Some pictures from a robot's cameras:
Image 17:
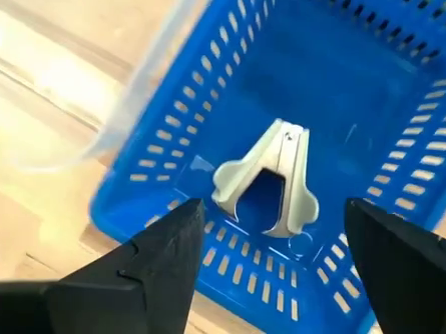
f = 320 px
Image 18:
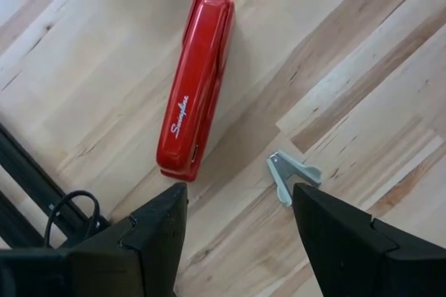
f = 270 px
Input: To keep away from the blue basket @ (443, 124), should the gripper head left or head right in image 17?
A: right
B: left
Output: B
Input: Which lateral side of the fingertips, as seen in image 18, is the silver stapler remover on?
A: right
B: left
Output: A
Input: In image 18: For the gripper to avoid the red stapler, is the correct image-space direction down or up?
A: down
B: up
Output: A
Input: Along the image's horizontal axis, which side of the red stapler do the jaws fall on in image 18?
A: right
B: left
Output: A
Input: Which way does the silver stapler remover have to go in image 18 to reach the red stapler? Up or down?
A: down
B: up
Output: B
